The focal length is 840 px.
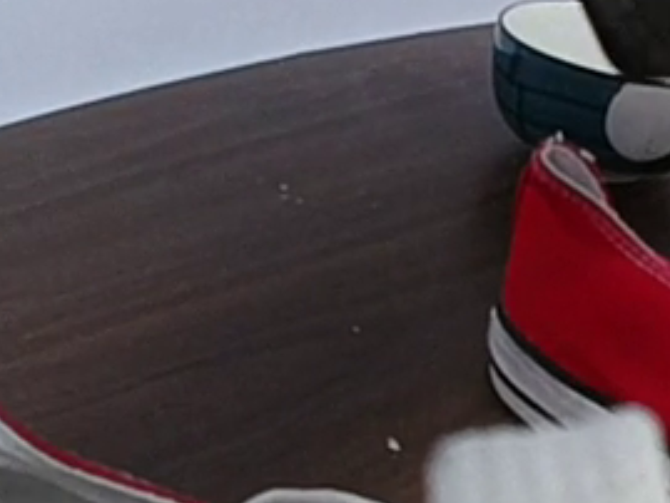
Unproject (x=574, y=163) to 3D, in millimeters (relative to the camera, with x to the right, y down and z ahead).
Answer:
(65, -25, 222)

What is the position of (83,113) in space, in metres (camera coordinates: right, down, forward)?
(-0.132, -0.073, 0.426)

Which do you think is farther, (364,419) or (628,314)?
(364,419)

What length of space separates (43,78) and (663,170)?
32.6 cm

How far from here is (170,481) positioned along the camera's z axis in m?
0.22

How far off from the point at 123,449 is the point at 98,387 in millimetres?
29

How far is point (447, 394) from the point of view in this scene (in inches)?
9.87

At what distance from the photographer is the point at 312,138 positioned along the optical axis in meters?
0.40

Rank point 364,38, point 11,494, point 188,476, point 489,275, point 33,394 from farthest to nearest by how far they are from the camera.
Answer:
point 364,38
point 489,275
point 33,394
point 188,476
point 11,494

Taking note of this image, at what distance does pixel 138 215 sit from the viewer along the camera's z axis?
0.34 meters

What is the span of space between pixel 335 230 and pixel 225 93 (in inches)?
6.04

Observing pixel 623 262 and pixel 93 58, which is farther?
pixel 93 58

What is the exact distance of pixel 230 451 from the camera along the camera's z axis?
0.755 feet

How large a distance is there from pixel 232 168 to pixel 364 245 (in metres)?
0.09

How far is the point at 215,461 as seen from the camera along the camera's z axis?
22.7 cm

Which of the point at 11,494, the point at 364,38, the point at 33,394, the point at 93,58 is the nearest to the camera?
the point at 11,494

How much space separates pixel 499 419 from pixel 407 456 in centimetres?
3.2

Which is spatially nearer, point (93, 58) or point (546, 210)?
point (546, 210)

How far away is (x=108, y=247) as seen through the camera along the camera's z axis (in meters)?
0.32

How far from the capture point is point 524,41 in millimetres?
376

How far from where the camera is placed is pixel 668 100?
31.8 centimetres

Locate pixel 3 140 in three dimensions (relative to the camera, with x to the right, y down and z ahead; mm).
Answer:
(-167, -57, 400)

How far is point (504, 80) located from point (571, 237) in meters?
0.16
